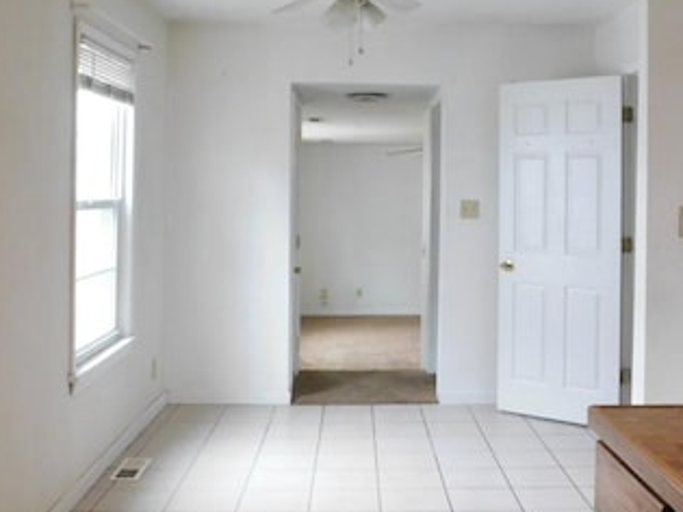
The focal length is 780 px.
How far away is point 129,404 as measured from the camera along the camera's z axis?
4.43 meters

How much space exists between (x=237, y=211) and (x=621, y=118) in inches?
95.9

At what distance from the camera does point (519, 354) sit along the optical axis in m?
4.79

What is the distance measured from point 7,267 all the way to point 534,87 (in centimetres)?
311

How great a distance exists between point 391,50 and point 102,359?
2526mm

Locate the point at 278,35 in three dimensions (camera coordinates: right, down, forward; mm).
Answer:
(-400, -1422, 4966)

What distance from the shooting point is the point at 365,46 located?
4.93 meters

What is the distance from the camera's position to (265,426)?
4.74 meters

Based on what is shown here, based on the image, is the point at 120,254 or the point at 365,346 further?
the point at 365,346

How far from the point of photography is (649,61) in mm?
2948

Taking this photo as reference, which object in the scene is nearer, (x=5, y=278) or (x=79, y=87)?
(x=5, y=278)

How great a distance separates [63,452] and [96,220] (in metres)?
1.14

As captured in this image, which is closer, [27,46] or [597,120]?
[27,46]

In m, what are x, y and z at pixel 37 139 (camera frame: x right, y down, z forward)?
(-1.16, -0.46, 3.09)

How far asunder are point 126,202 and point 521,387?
2.55 metres

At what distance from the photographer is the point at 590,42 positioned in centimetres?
488

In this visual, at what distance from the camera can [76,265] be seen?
3.70m

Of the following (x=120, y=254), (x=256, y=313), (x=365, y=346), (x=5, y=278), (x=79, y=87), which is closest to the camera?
(x=5, y=278)

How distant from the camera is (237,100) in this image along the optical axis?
16.4 feet

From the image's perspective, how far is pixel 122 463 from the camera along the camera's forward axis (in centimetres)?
413

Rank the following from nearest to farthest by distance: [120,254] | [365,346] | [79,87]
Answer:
[79,87] < [120,254] < [365,346]

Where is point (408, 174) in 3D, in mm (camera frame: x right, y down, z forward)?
(872, -1058, 9937)

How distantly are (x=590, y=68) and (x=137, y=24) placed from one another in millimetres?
2791
